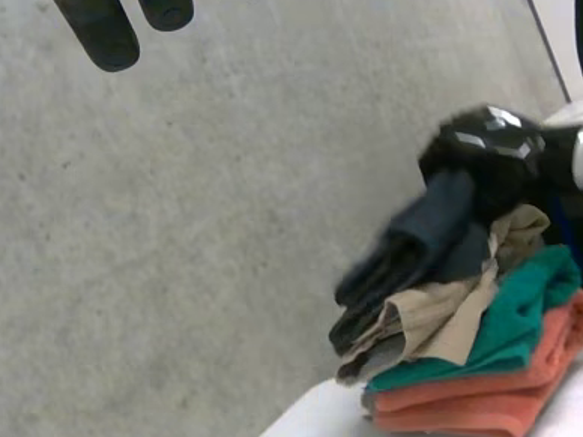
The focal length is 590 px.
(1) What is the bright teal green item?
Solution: a folded cloth
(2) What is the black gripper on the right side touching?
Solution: a dark navy folded cloth
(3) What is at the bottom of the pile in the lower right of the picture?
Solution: It is a folded coral-orange cloth.
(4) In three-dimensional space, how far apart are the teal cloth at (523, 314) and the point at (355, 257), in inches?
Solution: 23.4
